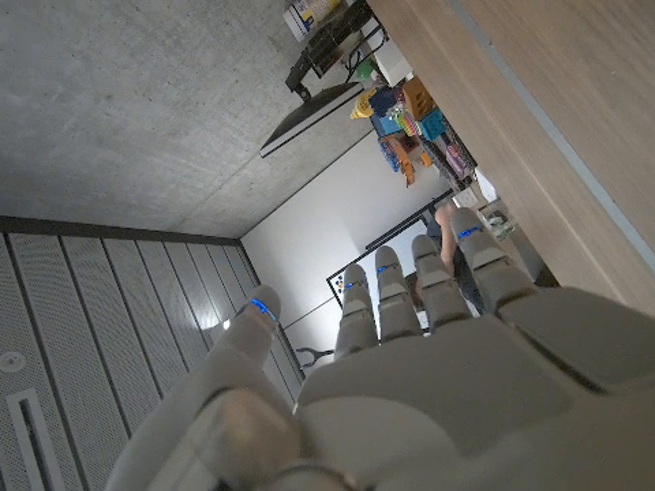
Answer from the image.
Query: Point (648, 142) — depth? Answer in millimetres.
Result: 198 mm or so.
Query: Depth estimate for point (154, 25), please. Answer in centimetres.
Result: The camera is 100.4 cm from point (154, 25).
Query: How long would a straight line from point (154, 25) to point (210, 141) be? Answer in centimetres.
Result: That's roughly 59.8 cm.
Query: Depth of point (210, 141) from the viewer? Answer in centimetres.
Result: Looks like 157.7 cm.
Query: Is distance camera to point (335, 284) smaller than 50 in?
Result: No.
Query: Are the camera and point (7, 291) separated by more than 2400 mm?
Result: No.
